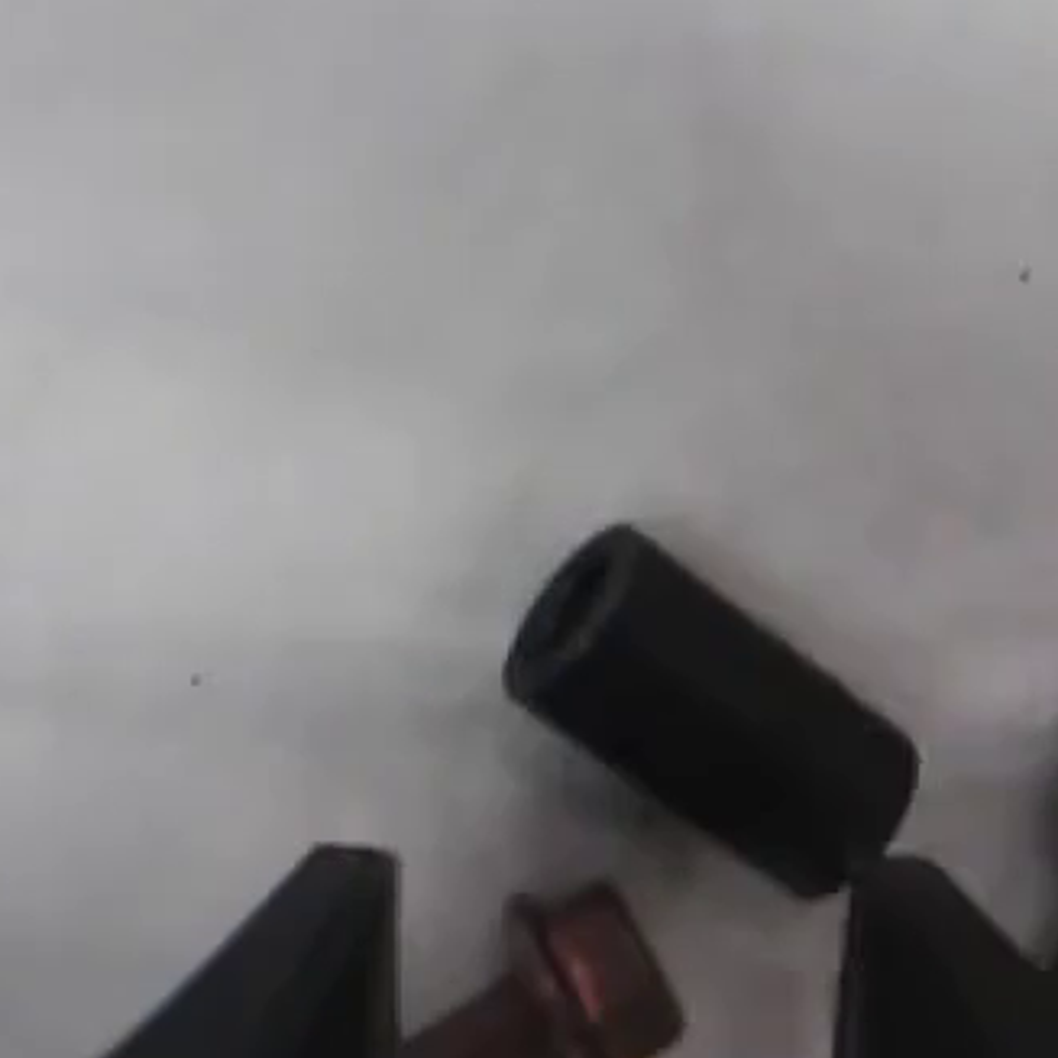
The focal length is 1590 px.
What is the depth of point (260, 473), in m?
0.141
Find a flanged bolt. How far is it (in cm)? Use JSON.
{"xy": [590, 998], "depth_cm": 13.7}
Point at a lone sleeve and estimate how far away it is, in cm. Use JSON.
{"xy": [706, 713], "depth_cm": 14.0}
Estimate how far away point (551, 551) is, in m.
0.148
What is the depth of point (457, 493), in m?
0.146
